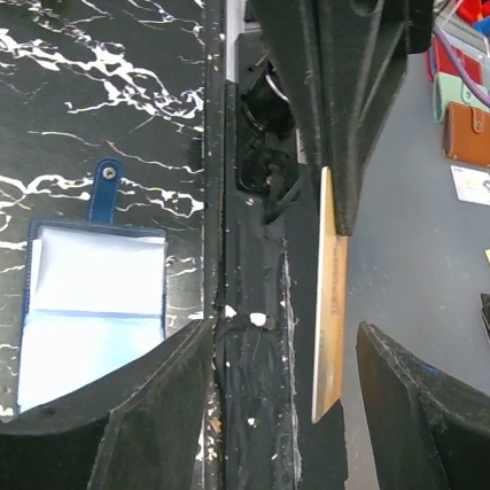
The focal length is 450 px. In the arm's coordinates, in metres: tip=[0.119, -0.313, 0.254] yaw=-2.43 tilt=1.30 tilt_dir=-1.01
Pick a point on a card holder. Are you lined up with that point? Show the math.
Card holder: pixel (91, 308)
Spot straight below the gripper: (135, 401)
Gap right in the image ≈ -0.044 m
Gap up in the image ≈ 0.064 m
Image right, in the arm's axes = (cos(yaw), sin(yaw)) = (cos(-2.43), sin(-2.43)) = (-0.757, -0.653)
Image up, in the arm's axes = (-sin(yaw), cos(yaw)) = (0.653, -0.757)
Move = gap right × image right + gap up × image up = -0.044 × (-0.757, -0.653) + 0.064 × (0.653, -0.757) = (0.075, -0.020) m
Target = tip + move = (0.119, -0.313) + (0.075, -0.020) = (0.194, -0.333) m
Distance to move = √(0.075² + (-0.020)²) = 0.078 m
Lined up (within 0.02 m)? 0.078 ≥ 0.02, so no
